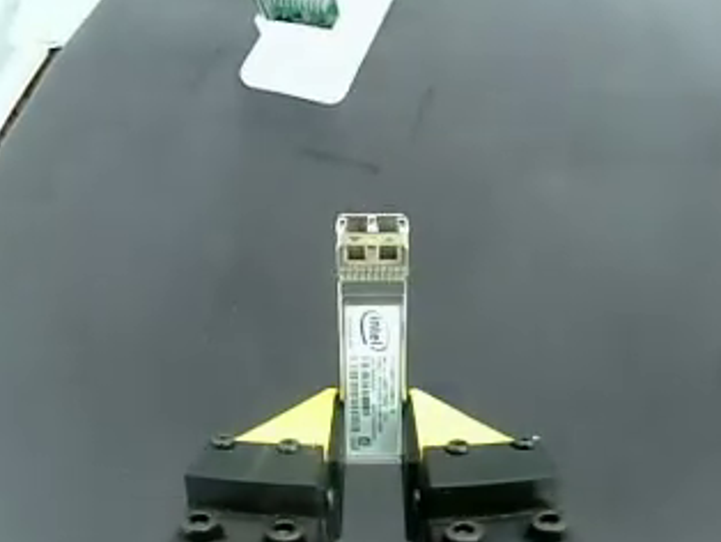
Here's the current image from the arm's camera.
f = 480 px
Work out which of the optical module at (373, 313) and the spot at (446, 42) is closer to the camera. optical module at (373, 313)
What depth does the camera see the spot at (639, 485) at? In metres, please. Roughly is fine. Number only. 0.21
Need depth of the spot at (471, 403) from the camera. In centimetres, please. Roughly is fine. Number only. 24
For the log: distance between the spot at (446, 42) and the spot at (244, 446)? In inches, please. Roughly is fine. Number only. 12
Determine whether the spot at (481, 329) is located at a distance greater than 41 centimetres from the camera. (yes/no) no
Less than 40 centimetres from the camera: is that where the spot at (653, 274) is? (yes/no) yes
